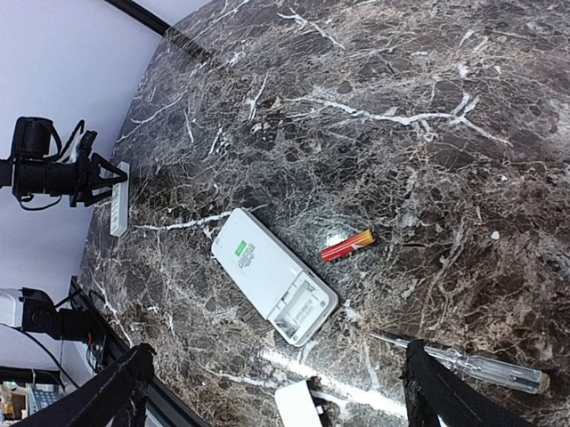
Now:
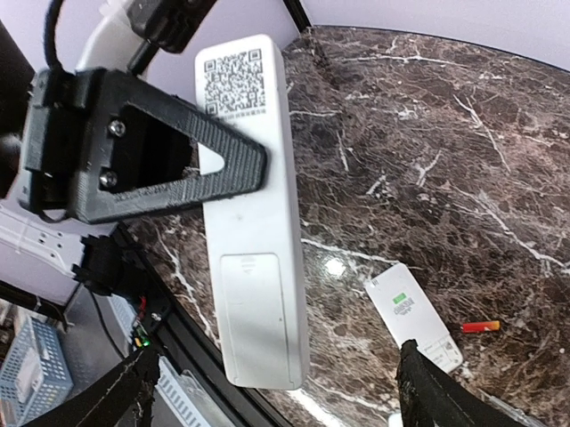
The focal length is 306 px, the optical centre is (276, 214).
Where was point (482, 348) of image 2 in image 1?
[362, 274]
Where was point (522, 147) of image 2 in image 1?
[355, 16]
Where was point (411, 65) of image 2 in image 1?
[239, 11]
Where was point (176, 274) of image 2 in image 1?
[106, 303]
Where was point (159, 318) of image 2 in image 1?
[101, 348]
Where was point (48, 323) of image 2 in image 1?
[52, 390]
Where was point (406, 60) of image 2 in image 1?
[236, 9]
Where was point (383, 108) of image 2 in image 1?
[217, 65]
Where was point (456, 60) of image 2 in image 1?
out of view
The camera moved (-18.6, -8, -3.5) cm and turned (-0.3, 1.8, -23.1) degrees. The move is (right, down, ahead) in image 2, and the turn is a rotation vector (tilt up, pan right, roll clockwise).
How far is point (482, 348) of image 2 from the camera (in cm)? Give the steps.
Match in image 1: (362, 274)
Lens distortion: too large to triangulate
Depth ≈ 25.5 cm
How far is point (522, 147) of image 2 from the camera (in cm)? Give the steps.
Match in image 1: (355, 16)
Lens distortion: too large to triangulate
Depth ≈ 32.8 cm
